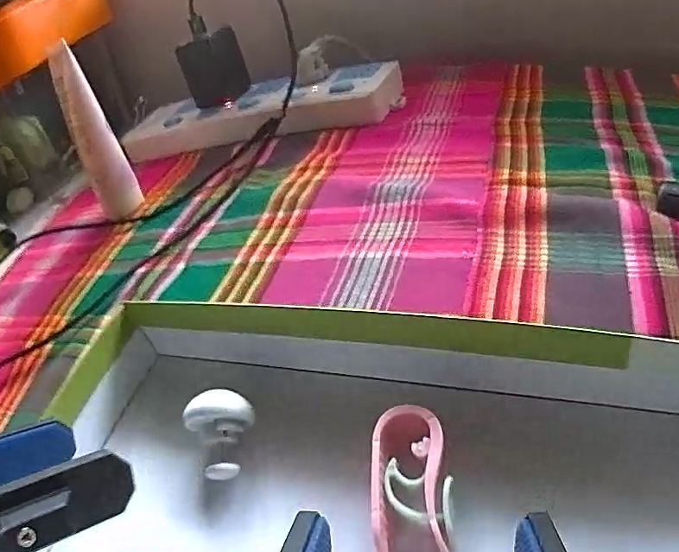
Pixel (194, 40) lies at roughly 0.415m from the camera.
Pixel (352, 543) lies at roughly 0.147m from the camera.
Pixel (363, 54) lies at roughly 0.479m from the camera.
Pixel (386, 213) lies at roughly 0.282m from the camera.
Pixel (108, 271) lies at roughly 0.329m from the camera.
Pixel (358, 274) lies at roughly 0.247m from the camera.
